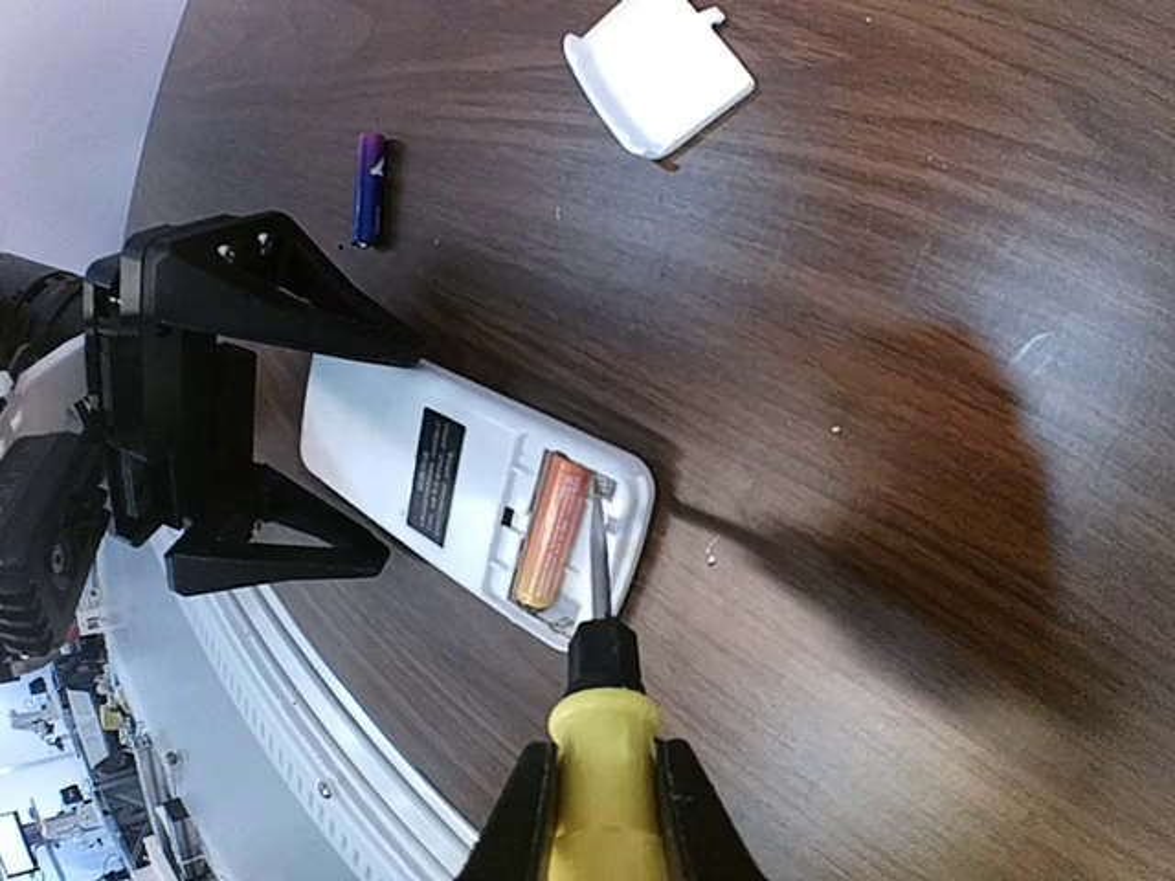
**In the displayed image, does the blue-purple battery at 373,147 lie down or up relative to the orange battery at 564,481?**
Up.

**Consider the blue-purple battery at 373,147. Is the orange battery at 564,481 to its right or its left in the image?**
Right.

**So the gripper opens to 0.022m. Is the orange battery at 564,481 narrow enough for it? Reply YES or NO.**
YES.

